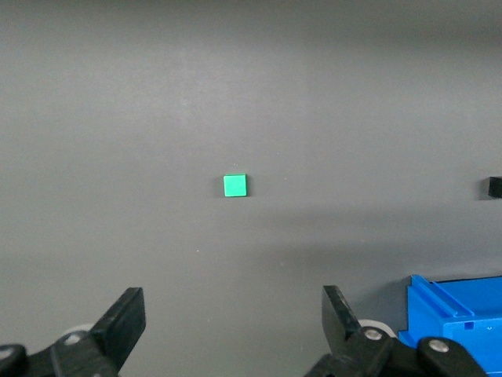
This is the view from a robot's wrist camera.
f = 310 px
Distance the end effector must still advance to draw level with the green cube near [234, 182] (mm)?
358 mm or so.
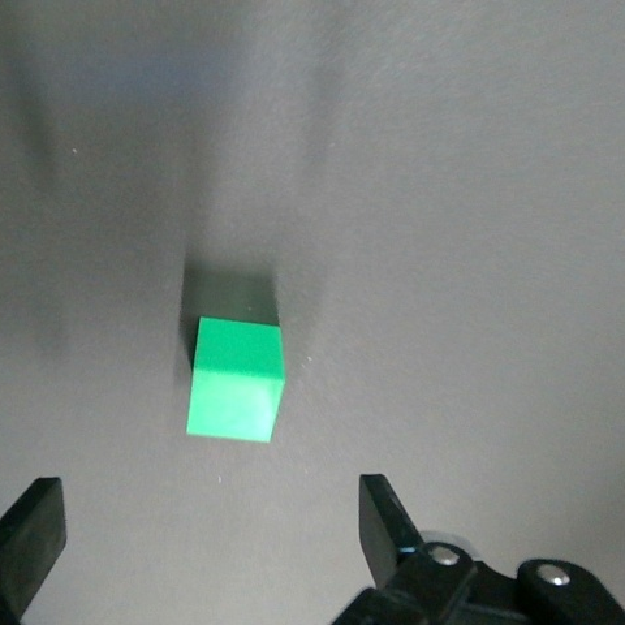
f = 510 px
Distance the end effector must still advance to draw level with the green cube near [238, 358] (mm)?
33 mm or so.
